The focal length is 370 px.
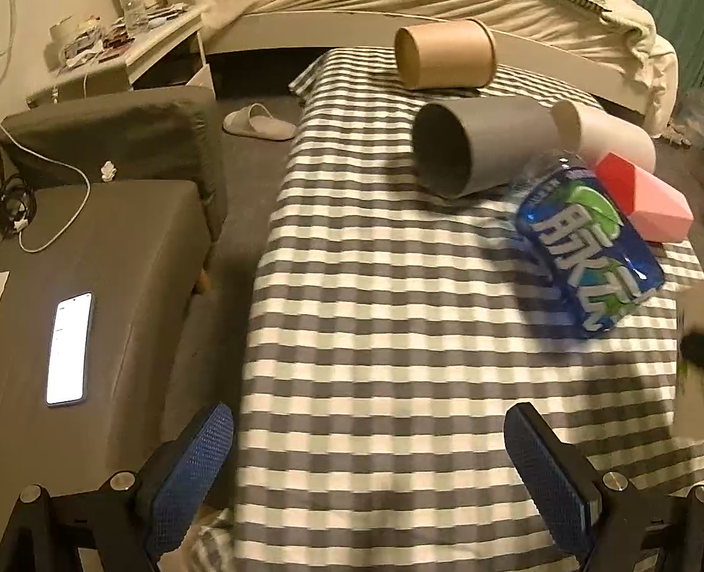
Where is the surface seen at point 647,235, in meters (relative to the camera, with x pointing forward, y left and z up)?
(0.224, -0.239, 0.045)

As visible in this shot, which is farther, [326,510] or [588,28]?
[588,28]

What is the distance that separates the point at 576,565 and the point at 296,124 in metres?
1.29

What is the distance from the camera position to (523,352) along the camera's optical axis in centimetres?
19.4

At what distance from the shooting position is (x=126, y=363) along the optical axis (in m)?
0.40

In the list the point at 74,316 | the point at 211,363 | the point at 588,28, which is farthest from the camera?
the point at 588,28

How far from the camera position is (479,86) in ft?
1.14

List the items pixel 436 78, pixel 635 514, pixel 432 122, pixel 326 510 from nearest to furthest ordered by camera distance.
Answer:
pixel 635 514, pixel 326 510, pixel 432 122, pixel 436 78

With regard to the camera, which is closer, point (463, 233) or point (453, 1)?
point (463, 233)

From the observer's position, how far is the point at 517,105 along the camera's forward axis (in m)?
0.23

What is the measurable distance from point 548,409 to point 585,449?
1.35 inches

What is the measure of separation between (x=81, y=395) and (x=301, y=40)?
1177 millimetres

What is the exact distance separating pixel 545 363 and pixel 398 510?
0.12 metres

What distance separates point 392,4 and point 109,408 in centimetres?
125.4

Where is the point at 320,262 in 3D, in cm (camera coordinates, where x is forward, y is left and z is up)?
(22.3, 1.9, 1.4)

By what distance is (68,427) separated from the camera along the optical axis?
1.105ft

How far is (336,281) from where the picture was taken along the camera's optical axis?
0.707 ft

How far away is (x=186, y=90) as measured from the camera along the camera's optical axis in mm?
514

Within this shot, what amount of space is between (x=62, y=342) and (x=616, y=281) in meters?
0.59

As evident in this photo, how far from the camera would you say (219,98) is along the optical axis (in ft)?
4.22

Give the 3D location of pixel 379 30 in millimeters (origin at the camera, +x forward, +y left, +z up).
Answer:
(981, -77, 834)

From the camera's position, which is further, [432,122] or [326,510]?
[432,122]

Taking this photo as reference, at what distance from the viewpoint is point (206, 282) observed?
0.77 metres
